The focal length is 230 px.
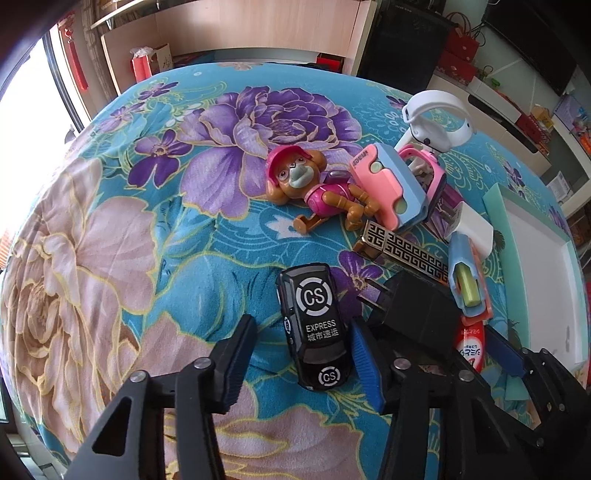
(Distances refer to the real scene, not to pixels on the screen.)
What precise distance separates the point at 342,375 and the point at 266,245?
91 millimetres

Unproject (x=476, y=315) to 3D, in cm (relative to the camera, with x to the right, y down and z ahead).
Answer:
(11.1, 3.4, 10.8)

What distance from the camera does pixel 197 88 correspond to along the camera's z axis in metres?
0.23

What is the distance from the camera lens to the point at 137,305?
11.8 cm

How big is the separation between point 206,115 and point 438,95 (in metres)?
0.23

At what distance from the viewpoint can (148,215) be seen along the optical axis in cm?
14.4

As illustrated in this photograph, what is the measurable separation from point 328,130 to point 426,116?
0.593 feet

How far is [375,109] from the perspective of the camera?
0.23 meters

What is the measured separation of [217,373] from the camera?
72 millimetres

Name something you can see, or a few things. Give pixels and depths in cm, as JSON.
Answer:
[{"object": "black toy car", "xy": [314, 325], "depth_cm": 10.8}]

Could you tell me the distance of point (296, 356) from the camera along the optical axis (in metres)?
0.11

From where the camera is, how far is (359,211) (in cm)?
13.3

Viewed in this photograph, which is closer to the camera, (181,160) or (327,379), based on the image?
(327,379)

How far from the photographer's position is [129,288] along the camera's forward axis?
0.396 ft

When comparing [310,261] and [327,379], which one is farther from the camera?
[310,261]

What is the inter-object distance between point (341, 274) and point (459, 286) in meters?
0.08

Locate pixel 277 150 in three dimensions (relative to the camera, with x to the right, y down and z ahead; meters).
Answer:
(-0.015, -0.073, 0.137)

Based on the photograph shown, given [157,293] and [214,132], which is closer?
[157,293]
